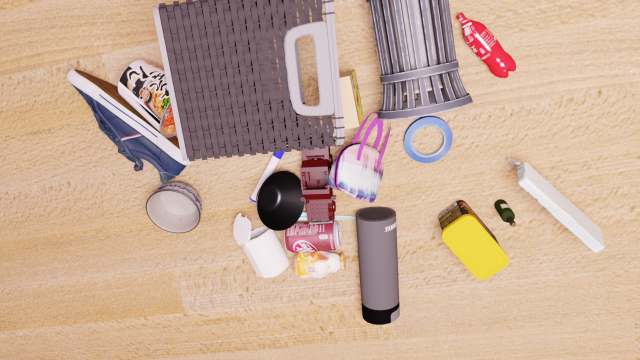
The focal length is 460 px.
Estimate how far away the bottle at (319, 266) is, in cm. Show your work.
Edges: (294, 264), (345, 264)
Real size ≈ 11.1 cm
Size in the image = 345 - 294 = 51 px
Distance from the camera = focal length · real size / size in the image = 460 · 11.1 / 51 = 100.1 cm
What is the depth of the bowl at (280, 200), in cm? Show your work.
Edges: (281, 170), (281, 230)
Real size ≈ 12.4 cm
Size in the image = 230 - 170 = 60 px
Distance from the camera = focal length · real size / size in the image = 460 · 12.4 / 60 = 95.1 cm
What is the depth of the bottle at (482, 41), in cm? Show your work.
Edges: (458, 14), (509, 74)
Real size ≈ 14.1 cm
Size in the image = √((509 - 458)² + (74 - 14)²) = 79 px
Distance from the camera = focal length · real size / size in the image = 460 · 14.1 / 79 = 82.1 cm
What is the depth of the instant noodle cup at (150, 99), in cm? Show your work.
Edges: (119, 79), (176, 134)
Real size ≈ 15.6 cm
Size in the image = √((176 - 119)² + (134 - 79)²) = 79 px
Distance from the camera = focal length · real size / size in the image = 460 · 15.6 / 79 = 90.8 cm
